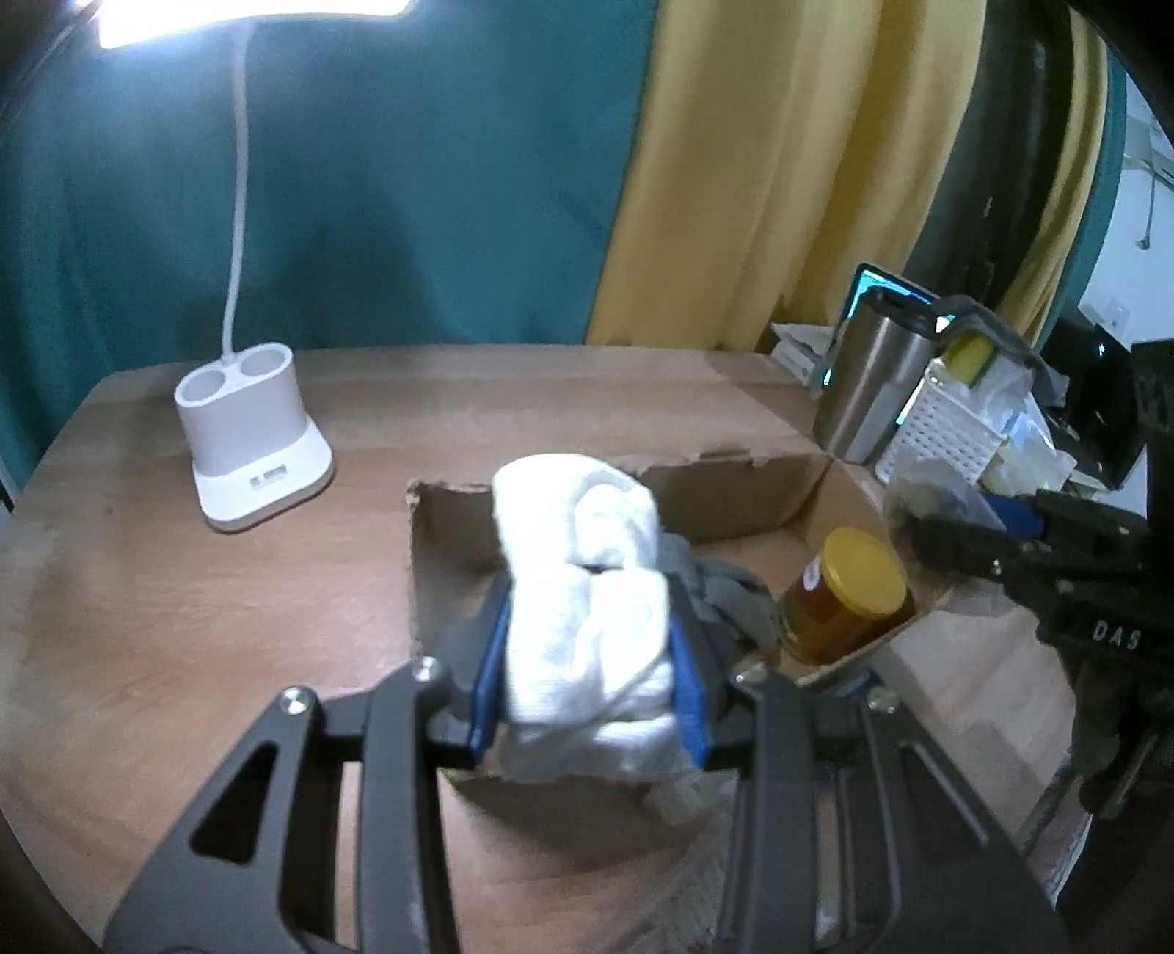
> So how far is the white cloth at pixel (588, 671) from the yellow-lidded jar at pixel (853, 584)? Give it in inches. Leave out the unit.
7
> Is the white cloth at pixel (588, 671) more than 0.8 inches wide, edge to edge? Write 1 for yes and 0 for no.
1
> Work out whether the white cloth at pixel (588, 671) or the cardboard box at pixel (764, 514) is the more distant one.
cardboard box
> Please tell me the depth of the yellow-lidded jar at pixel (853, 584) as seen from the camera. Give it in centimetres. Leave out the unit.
19
